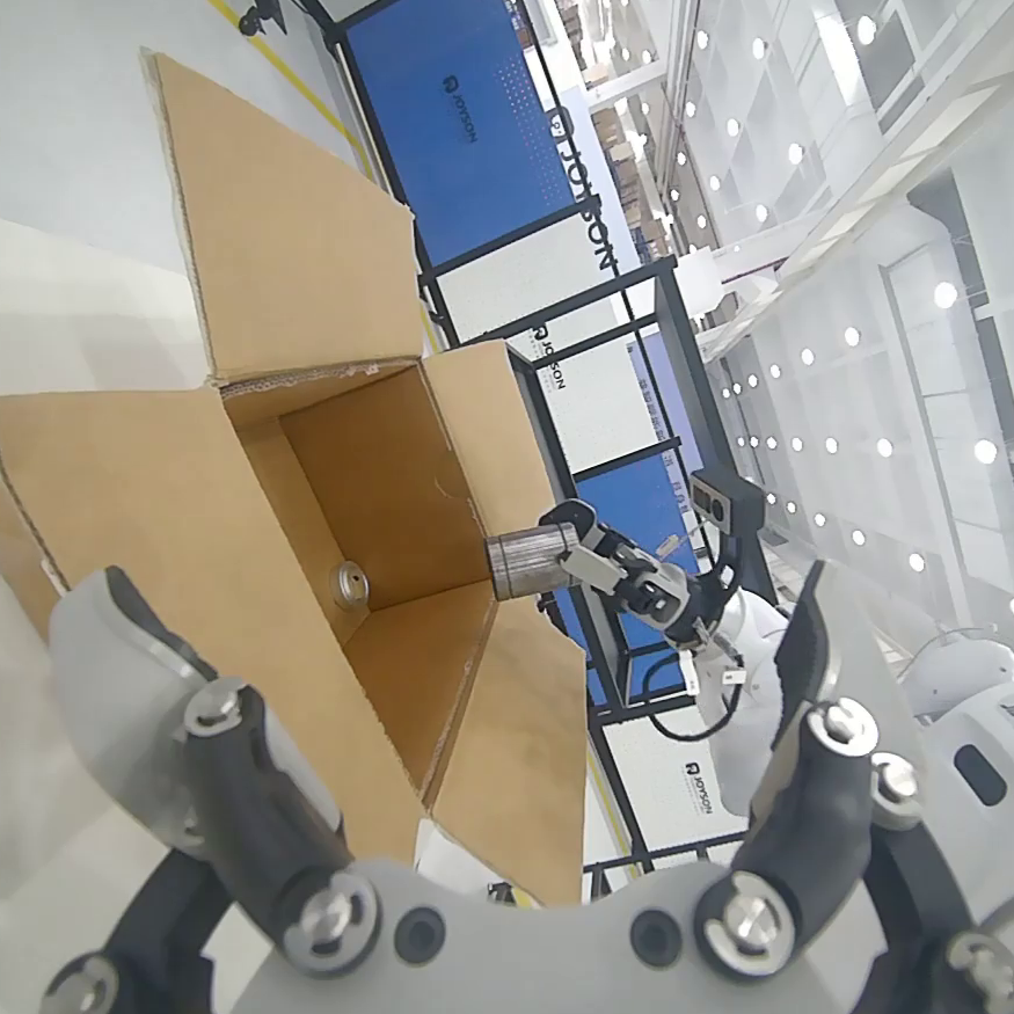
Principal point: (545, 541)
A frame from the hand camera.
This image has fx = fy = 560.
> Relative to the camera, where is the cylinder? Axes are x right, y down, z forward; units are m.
-0.019, 0.011, 0.415
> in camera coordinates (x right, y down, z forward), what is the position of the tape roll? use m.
-0.193, 0.042, 0.550
